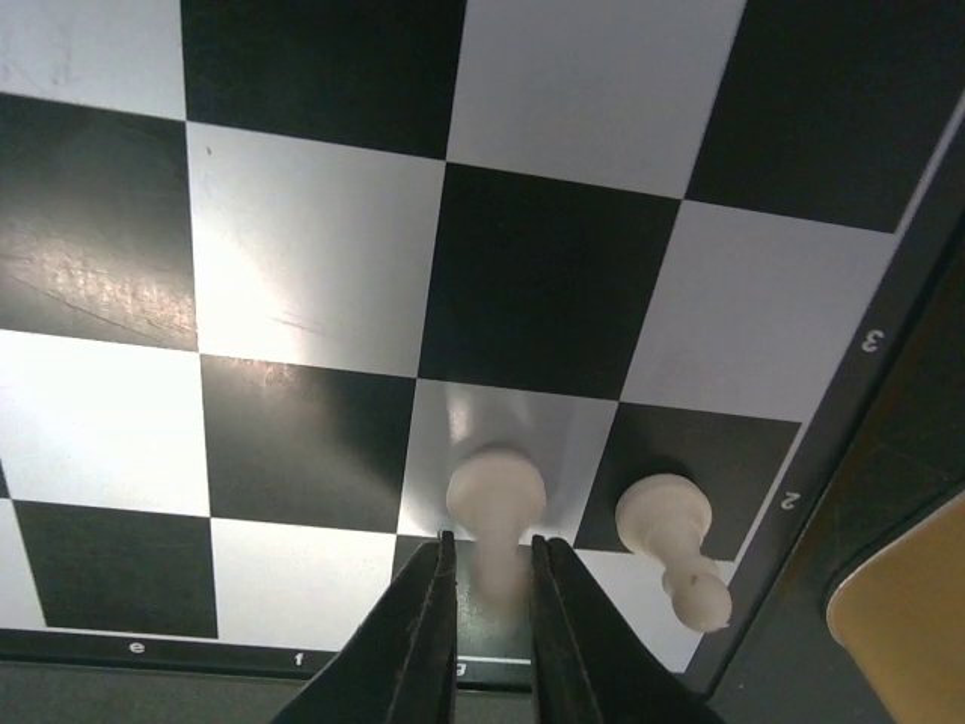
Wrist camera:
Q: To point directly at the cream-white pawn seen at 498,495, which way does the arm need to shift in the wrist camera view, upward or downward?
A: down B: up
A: B: up
